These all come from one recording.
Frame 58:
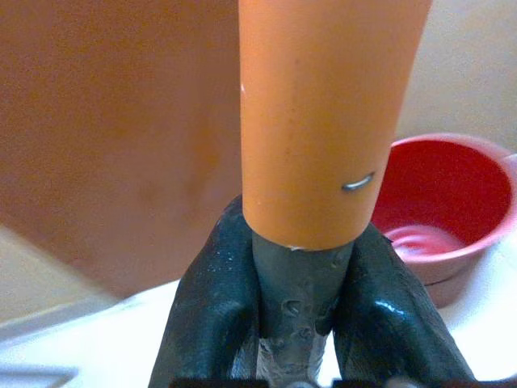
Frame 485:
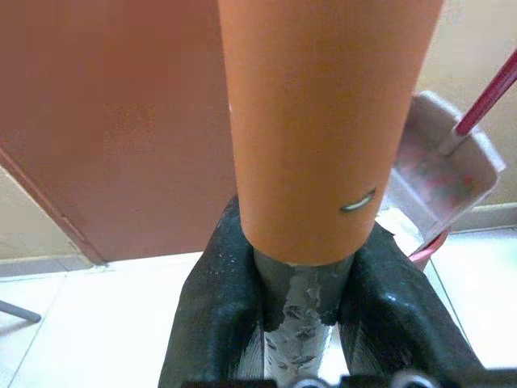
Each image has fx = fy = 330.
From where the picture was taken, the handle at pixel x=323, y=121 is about 5.2 centimetres away.
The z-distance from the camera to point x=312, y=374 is 7.7 centimetres.
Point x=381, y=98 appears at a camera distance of 5.1 centimetres.
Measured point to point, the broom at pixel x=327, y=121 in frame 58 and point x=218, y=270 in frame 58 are 3.4 centimetres apart.
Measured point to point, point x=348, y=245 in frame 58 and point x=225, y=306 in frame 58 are 2.6 centimetres apart.
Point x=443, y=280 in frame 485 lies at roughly 85.5 centimetres from the camera.
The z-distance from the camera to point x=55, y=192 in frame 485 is 84.8 centimetres.
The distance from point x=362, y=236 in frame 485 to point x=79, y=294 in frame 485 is 112.0 centimetres.
